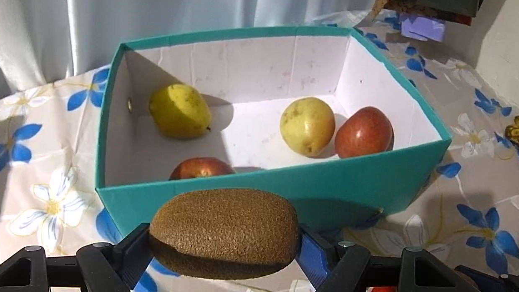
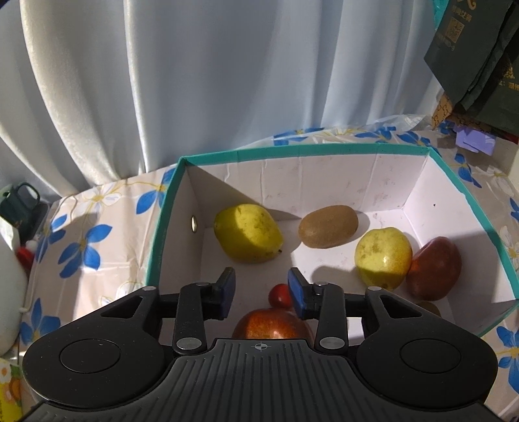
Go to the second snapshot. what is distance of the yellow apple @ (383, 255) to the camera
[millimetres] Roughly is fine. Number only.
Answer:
206
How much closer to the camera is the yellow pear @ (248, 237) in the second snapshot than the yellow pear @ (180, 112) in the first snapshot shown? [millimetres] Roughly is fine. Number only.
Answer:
101
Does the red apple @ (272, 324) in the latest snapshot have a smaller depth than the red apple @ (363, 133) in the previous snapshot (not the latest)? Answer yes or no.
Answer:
Yes.
